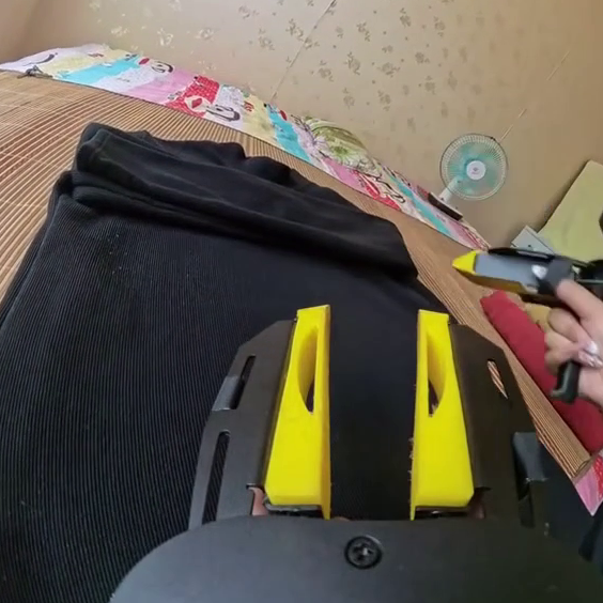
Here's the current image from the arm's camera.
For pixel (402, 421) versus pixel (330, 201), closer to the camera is pixel (402, 421).
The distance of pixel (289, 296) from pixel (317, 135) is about 112.1 cm.
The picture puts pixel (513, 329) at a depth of 46.7 cm.
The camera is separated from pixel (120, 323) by 16.6 cm.
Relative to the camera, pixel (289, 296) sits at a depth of 26.5 cm.
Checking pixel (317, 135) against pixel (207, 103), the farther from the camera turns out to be pixel (317, 135).
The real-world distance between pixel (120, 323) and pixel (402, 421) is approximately 20.3 cm.
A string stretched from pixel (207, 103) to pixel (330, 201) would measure 62.6 cm.
